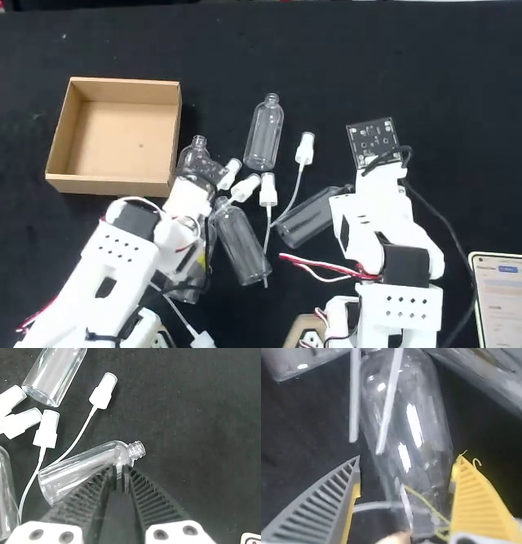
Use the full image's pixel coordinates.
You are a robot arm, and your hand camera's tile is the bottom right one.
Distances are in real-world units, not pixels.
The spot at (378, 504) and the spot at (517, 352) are 13.0 cm apart.
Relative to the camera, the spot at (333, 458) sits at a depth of 17.0 cm.
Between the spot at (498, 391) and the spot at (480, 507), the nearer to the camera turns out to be the spot at (480, 507).
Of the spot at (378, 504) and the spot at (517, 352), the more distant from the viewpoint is the spot at (378, 504).
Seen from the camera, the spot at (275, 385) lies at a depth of 15.2 cm.
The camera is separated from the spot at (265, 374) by 15.0 cm.
